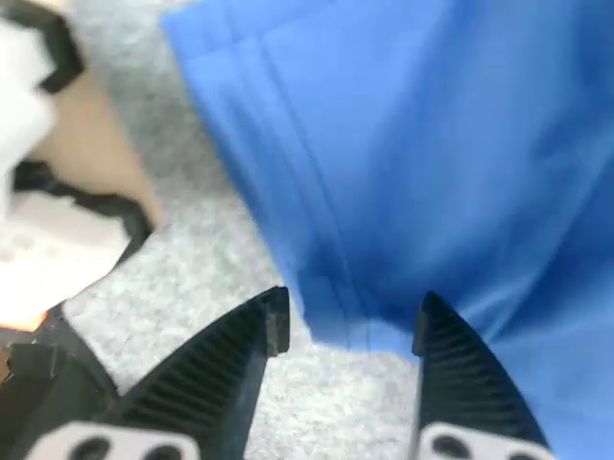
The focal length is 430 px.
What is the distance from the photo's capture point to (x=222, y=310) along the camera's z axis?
0.540 feet

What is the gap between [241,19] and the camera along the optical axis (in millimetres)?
99

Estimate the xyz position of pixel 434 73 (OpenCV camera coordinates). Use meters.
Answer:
(0.028, -0.038, 0.103)

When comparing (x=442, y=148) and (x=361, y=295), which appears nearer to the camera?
(x=442, y=148)

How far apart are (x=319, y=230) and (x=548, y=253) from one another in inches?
2.78

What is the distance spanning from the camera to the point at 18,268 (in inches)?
5.12

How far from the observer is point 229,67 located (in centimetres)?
10.6

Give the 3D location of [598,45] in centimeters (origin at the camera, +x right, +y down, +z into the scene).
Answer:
(6.3, -4.2, 9.7)

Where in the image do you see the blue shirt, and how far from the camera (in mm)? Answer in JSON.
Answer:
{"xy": [432, 143], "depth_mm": 114}

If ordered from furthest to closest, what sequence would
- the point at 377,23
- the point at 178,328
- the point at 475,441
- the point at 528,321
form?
the point at 178,328
the point at 528,321
the point at 377,23
the point at 475,441

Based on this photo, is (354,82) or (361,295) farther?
(361,295)

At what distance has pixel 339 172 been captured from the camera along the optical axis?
122 millimetres

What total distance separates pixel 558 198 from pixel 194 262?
0.12 m

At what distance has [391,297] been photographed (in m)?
0.15

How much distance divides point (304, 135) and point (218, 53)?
0.03 meters

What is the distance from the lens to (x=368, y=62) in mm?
103

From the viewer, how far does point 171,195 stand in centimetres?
13.2

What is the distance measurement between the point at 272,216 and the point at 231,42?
0.168 ft
